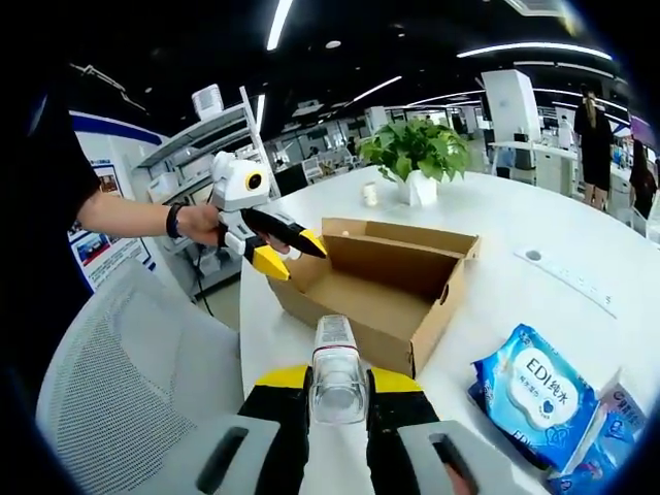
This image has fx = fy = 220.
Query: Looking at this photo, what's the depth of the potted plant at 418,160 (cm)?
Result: 57 cm
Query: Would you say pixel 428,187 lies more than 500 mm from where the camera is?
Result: Yes
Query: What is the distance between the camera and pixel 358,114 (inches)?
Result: 196 in
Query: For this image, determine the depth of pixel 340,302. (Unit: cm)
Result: 39 cm
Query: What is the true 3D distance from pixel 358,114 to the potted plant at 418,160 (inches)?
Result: 231 in
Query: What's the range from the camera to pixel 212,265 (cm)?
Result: 221 cm
